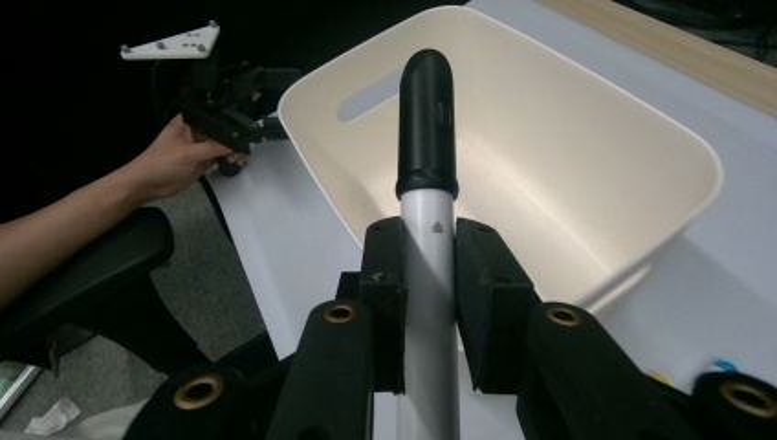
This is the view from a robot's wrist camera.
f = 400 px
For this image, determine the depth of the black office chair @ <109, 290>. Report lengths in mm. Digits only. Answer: 410
